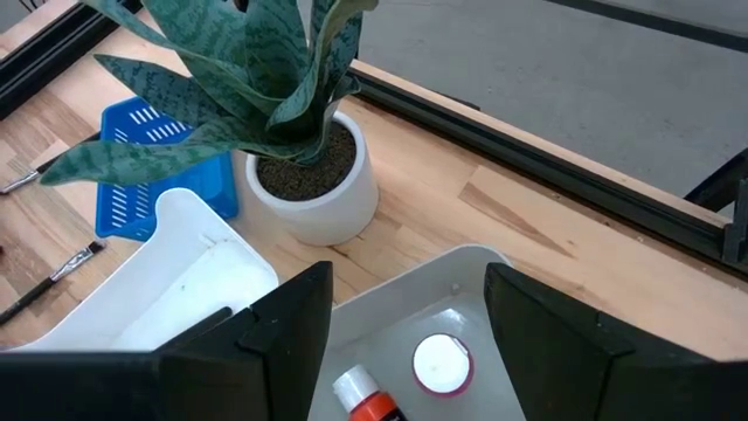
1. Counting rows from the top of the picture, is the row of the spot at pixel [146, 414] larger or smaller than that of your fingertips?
larger
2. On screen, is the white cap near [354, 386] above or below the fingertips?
below
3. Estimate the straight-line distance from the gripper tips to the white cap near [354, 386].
around 175 millimeters
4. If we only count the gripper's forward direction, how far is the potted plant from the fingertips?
around 143 millimeters
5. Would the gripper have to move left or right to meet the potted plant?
left
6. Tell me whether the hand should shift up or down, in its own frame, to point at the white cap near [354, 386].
down
